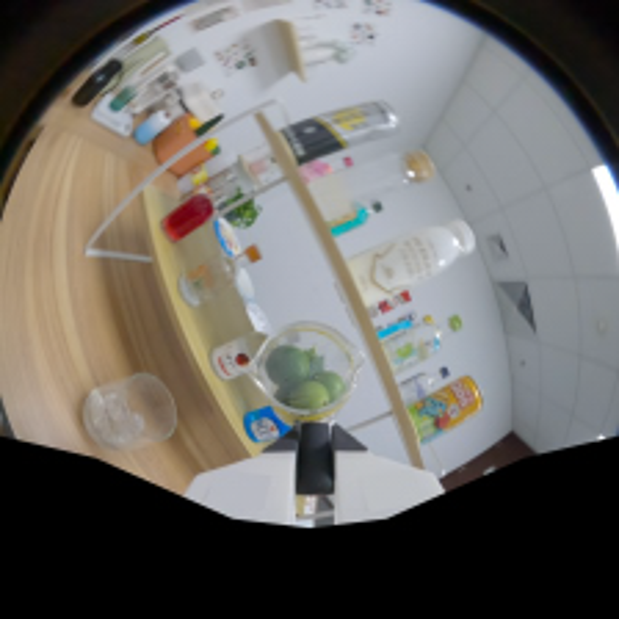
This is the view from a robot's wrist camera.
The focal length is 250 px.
[request] Checking: how far is the spot at pixel (429, 335) from my camera right now, in meters?
[reply] Around 0.22m
[request] What's the depth of the spot at pixel (368, 225) in this frame, in meters?
[reply] Around 1.96m
[request] Can you measure the spot at pixel (429, 335) to the spot at pixel (440, 150), in meters?
[reply] Around 2.32m
